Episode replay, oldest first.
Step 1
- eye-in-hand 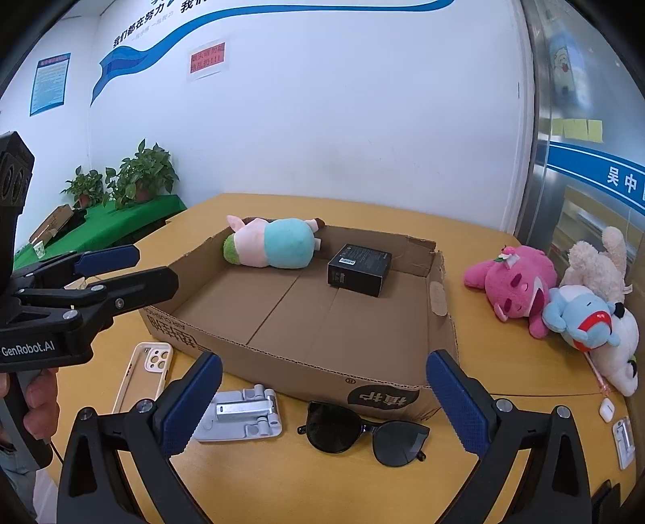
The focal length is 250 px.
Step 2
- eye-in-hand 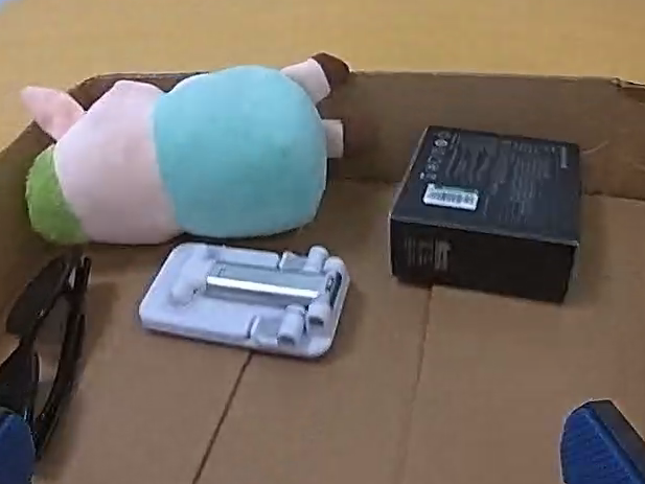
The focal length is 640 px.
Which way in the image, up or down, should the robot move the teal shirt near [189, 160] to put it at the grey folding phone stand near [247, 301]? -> Down
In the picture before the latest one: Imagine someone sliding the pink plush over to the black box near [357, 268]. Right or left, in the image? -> Left
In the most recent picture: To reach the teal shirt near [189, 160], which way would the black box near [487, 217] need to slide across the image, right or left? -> Left
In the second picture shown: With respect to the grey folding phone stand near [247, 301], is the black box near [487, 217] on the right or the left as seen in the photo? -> Right
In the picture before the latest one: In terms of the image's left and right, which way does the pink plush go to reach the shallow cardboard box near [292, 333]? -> Left
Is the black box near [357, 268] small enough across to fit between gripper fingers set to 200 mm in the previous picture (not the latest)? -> Yes
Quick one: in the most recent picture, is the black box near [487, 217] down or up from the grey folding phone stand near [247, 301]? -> Up
